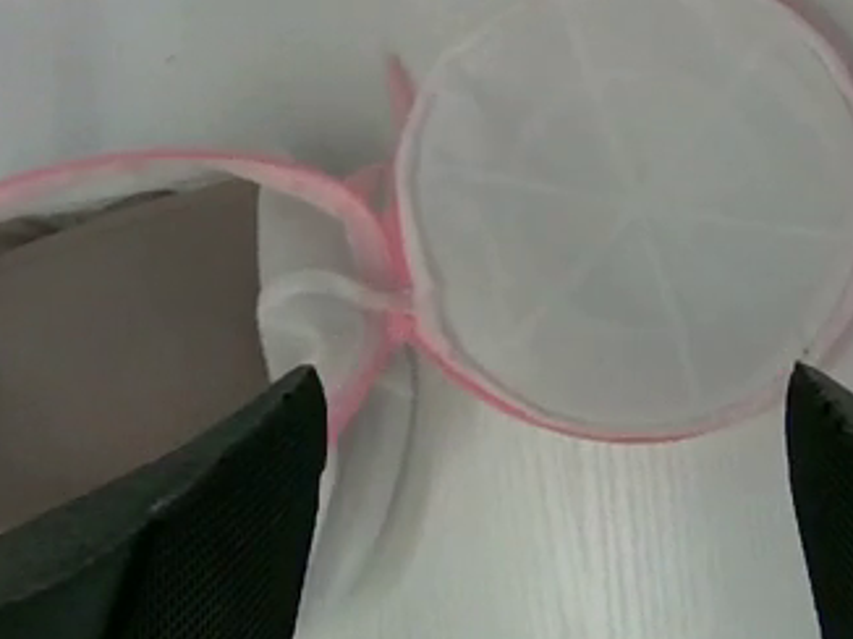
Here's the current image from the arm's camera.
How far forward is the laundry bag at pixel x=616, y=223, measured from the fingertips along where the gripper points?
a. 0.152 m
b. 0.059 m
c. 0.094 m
a
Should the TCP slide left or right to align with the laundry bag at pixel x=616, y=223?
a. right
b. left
a
